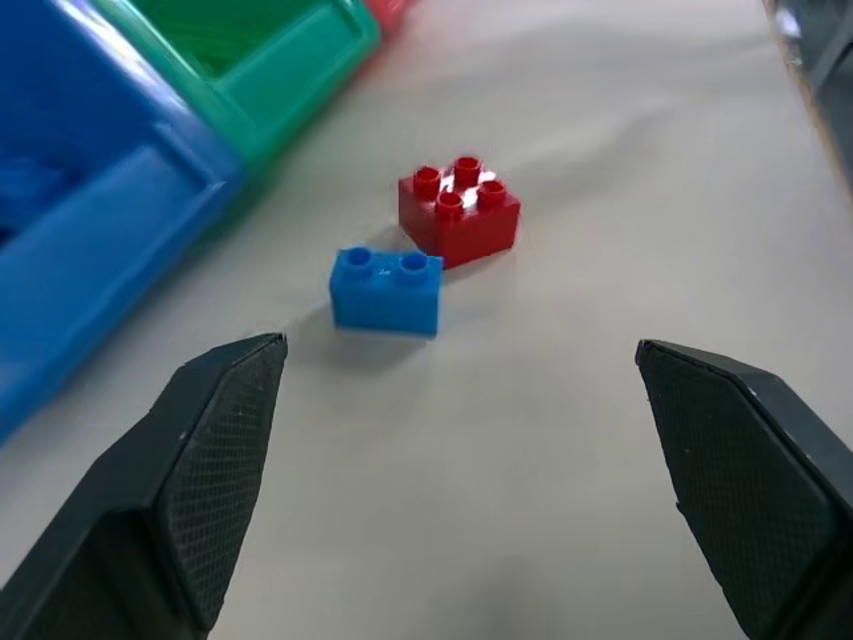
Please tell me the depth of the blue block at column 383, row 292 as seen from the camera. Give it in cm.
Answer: 16.1cm
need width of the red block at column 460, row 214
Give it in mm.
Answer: 43mm
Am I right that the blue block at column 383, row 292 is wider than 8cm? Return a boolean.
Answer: false
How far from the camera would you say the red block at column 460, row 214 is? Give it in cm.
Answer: 18.1cm
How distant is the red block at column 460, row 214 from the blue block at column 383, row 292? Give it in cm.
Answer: 4.3cm
